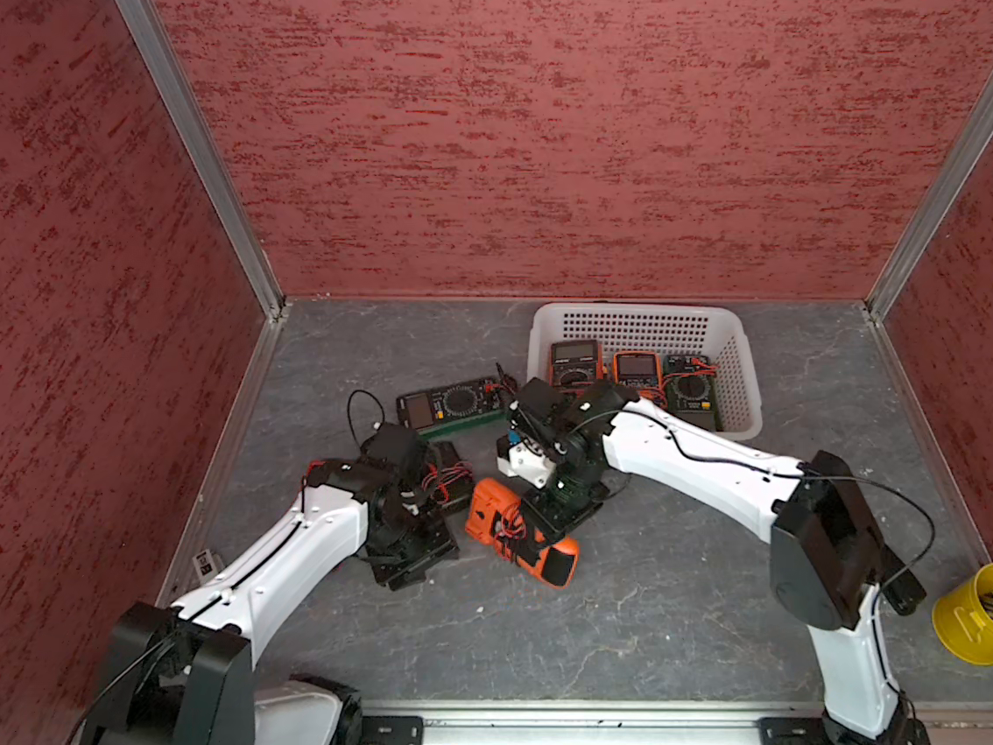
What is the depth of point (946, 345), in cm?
107.5
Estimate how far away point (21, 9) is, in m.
0.675
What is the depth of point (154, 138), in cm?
90.7
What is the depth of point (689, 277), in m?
1.226
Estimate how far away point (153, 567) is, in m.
0.907
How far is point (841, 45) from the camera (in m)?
0.889
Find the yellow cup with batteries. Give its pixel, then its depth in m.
(990, 617), 0.749 m
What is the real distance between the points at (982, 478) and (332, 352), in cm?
109.7
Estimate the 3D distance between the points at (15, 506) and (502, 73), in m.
0.790
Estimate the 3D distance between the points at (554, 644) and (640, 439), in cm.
39.6
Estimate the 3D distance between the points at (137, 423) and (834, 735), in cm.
93.8
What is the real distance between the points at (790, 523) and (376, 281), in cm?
95.6
